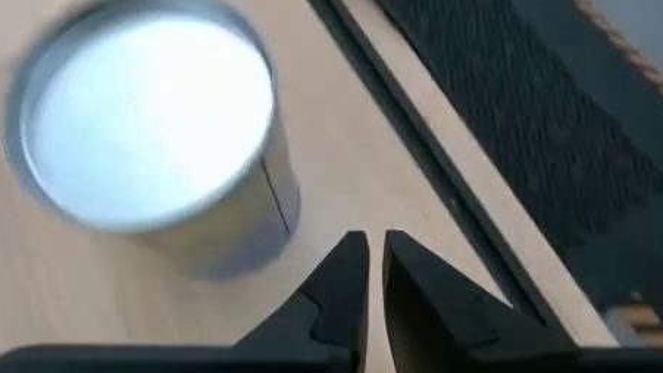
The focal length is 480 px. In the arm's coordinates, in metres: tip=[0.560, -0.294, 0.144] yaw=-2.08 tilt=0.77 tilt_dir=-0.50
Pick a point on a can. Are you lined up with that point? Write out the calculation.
Can: pixel (146, 149)
Where the gripper would land if lowered vertically: (360, 307)
Error right in the image ≈ -0.057 m
Error up in the image ≈ 0.026 m
Image right, in the arm's axes = (cos(yaw), sin(yaw)) = (cos(-2.08), sin(-2.08)) = (-0.487, -0.873)
Image up, in the arm's axes = (-sin(yaw), cos(yaw)) = (0.873, -0.487)
Move = error right × image right + error up × image up = -0.057 × (-0.487, -0.873) + 0.026 × (0.873, -0.487) = (0.050, 0.037) m
Target = tip + move = (0.560, -0.294) + (0.050, 0.037) = (0.610, -0.257) m
Length of the move = √(0.050² + 0.037²) = 0.062 m
Lined up (within 0.02 m)? 0.062 ≥ 0.02, so no
